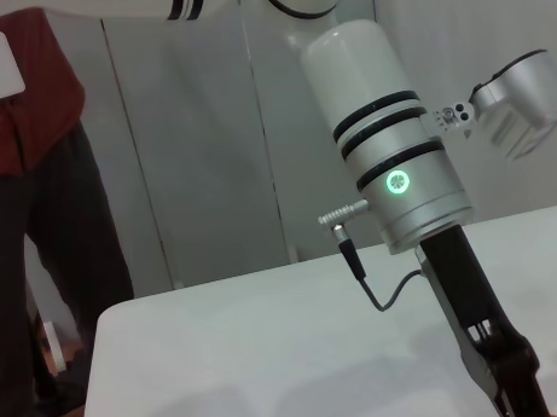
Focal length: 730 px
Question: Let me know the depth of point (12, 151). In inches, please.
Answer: Approximately 46.8 in

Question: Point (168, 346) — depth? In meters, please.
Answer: Approximately 0.687 m

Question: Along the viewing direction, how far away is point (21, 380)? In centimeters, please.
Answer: Approximately 136.8 cm

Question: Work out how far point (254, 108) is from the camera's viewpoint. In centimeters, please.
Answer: Approximately 194.2 cm

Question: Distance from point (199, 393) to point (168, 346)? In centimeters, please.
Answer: Approximately 9.2 cm

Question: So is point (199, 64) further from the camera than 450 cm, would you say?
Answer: No

